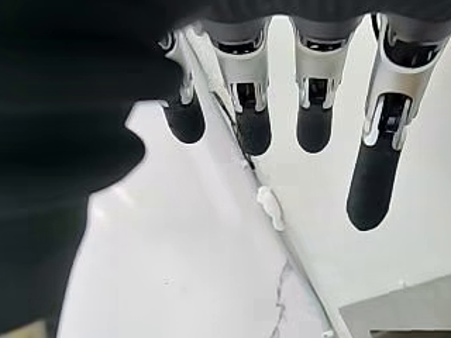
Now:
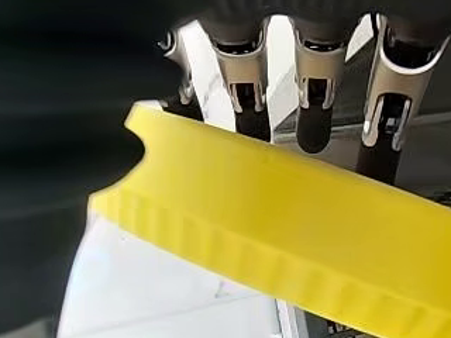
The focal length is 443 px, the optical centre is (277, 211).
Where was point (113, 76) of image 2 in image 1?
on the gripper
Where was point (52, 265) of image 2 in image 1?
on the gripper
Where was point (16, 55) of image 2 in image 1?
on the gripper
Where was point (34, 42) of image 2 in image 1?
on the gripper
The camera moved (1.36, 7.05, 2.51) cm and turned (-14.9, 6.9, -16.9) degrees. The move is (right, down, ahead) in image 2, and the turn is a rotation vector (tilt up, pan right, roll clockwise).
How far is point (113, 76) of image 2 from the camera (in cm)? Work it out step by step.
Match in image 1: it moves with the camera, so can't triangulate
Depth ≈ 5.0 cm
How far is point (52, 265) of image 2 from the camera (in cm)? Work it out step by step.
Match in image 1: it moves with the camera, so can't triangulate
Depth ≈ 5.9 cm
